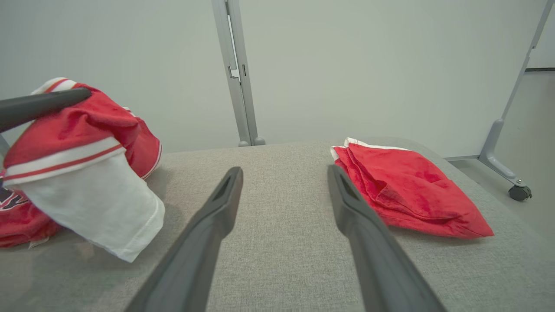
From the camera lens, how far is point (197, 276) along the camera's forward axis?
0.196ft

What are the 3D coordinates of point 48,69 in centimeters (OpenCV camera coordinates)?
(-72.7, -27.6, 63.6)

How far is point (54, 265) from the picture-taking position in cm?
23.6

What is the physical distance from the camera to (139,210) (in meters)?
0.212

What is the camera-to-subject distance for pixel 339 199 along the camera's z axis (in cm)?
8.8

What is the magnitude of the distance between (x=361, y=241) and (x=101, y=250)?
1.022ft

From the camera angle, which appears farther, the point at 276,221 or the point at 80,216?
the point at 276,221

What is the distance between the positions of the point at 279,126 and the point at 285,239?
1.818 ft

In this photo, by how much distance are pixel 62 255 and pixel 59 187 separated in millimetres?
157

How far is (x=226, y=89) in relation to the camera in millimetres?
683

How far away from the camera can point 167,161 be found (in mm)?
430

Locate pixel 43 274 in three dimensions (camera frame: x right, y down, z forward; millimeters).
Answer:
(-269, 135, 227)

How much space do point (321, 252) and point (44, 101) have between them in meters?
0.283

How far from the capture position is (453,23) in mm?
597

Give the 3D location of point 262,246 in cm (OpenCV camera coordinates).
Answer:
(-1.7, 10.1, 24.0)

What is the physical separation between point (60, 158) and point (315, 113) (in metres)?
0.668

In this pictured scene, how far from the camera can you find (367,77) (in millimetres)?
679

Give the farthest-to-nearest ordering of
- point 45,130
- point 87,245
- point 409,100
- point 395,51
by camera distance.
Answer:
point 409,100 > point 395,51 > point 87,245 > point 45,130

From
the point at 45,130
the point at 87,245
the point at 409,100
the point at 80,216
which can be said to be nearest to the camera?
the point at 45,130

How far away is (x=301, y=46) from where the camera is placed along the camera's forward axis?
24.91 inches

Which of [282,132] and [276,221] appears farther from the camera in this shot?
[282,132]

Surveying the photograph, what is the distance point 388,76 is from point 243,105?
48.0 cm
